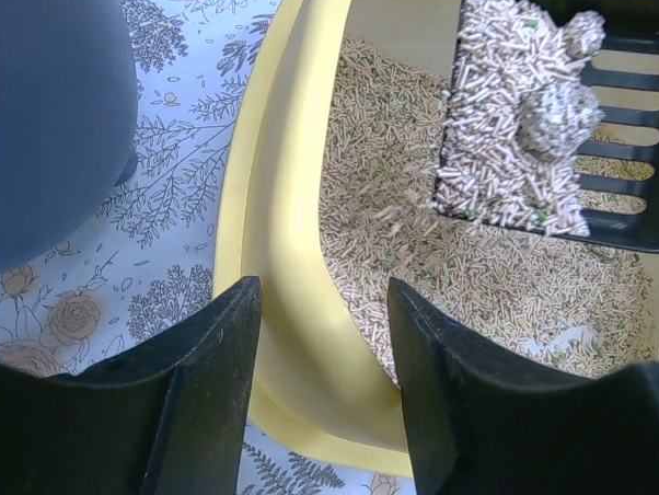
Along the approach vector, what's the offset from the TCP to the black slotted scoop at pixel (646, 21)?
Approximately 102 mm.
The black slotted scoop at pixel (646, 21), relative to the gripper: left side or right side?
Right.
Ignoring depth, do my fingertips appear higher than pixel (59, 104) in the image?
No.
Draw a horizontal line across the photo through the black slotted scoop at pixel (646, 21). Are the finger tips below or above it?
Below.
